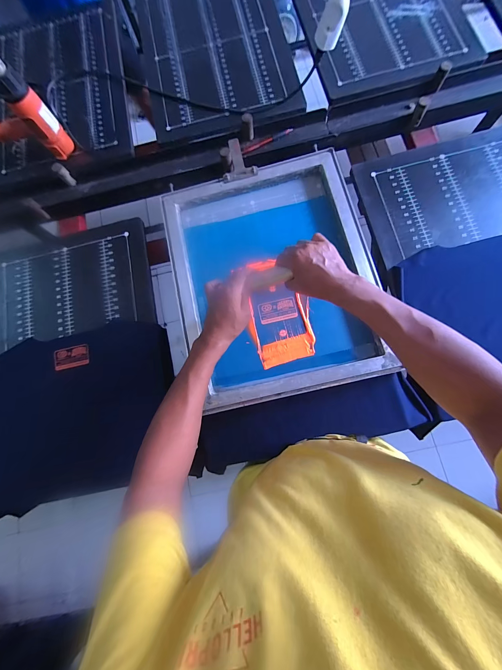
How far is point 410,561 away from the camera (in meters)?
0.19

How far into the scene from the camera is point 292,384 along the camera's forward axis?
1.651ft

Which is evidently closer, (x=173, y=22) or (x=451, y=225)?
(x=451, y=225)

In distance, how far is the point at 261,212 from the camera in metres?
0.61

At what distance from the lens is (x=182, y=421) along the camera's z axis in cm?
36.8

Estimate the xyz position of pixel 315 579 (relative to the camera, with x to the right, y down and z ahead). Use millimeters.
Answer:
(50, 188, 200)

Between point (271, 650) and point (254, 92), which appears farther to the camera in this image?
point (254, 92)

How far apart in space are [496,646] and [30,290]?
2.830ft

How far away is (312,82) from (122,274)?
0.69m

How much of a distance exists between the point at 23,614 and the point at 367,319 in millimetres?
2024

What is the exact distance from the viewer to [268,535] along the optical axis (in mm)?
255

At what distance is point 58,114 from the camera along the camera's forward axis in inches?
27.63

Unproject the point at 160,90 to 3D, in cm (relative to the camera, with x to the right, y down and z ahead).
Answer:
(-24.0, -65.2, 69.1)

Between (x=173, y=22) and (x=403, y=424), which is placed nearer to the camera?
(x=403, y=424)

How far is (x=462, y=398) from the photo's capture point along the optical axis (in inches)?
11.85

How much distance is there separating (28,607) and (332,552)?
74.16 inches

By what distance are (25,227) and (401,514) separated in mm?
914

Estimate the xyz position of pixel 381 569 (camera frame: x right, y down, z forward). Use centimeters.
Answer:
(9.8, 17.5, 19.4)

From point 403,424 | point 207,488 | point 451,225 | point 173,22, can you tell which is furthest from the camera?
point 207,488

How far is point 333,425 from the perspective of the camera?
0.53 meters

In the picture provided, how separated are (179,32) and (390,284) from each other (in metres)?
0.90

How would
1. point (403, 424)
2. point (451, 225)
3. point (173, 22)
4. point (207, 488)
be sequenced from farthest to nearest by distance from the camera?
point (207, 488), point (173, 22), point (451, 225), point (403, 424)

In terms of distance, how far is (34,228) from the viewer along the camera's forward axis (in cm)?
64.6
